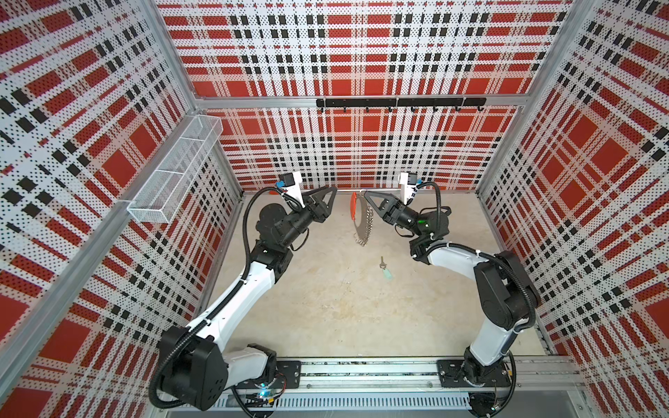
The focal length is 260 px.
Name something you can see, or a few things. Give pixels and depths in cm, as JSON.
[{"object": "white wire mesh basket", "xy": [157, 201], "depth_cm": 69.7}, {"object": "black hook rail", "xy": [344, 103], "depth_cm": 90.9}, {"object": "small key with teal tag", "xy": [383, 265], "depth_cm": 99.3}]
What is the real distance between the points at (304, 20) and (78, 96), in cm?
58.6
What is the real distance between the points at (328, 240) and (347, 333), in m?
0.375
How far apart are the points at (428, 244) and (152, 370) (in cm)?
85.5
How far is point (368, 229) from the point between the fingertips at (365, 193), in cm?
10.4
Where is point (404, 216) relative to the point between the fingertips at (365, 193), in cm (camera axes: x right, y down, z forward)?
10.5, 6.4, -0.8
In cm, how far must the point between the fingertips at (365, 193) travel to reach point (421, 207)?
15.8
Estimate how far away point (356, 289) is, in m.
0.923
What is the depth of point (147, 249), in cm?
72.0
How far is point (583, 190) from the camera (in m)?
0.729
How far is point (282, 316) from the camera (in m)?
0.871
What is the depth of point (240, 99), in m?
0.930
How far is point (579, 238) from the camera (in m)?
0.742
